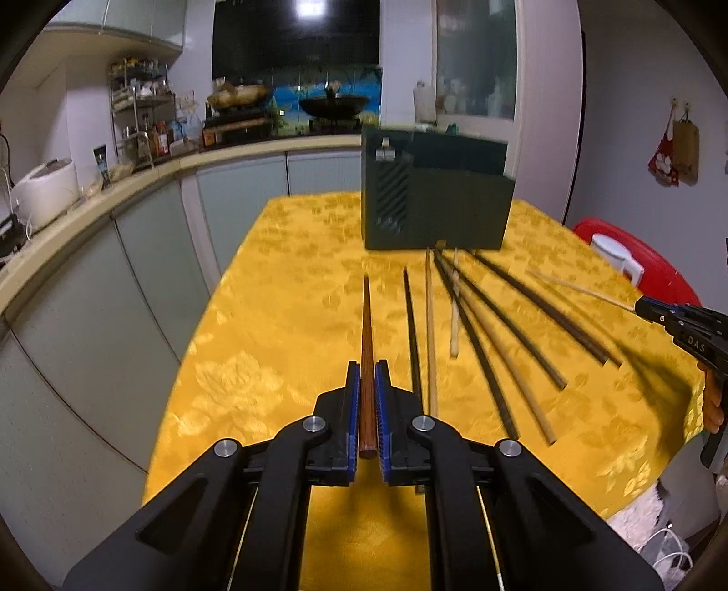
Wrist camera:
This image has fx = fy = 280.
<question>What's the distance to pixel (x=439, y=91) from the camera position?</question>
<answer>1.187 metres</answer>
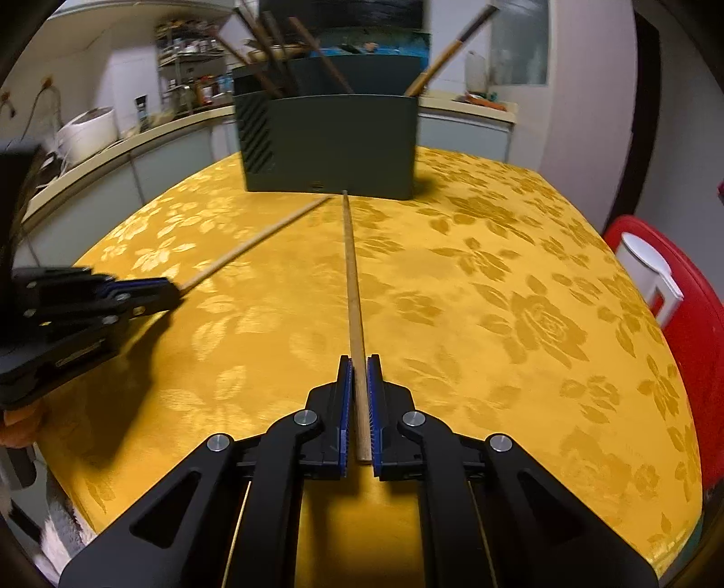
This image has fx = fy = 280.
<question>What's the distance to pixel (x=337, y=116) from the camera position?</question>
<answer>0.236 metres</answer>
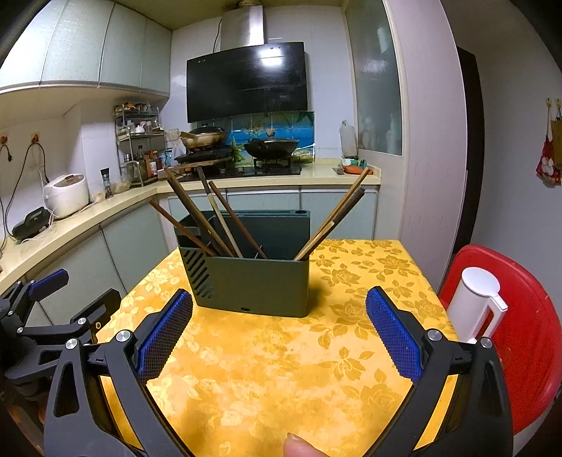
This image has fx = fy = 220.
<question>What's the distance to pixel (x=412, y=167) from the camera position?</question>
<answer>0.651 metres</answer>
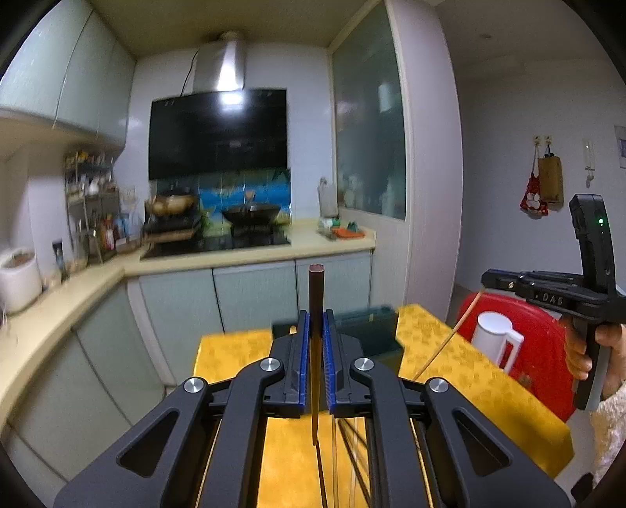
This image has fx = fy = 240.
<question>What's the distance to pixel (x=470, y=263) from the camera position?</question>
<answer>2.003 metres</answer>
